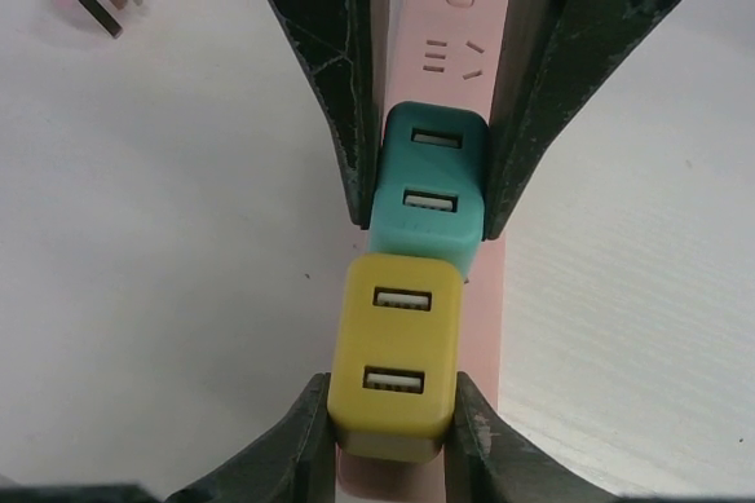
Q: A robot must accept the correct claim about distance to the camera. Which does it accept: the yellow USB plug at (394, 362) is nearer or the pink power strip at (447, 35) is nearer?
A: the yellow USB plug is nearer
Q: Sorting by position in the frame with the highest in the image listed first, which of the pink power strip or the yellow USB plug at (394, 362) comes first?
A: the pink power strip
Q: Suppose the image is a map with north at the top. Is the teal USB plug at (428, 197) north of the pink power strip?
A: no
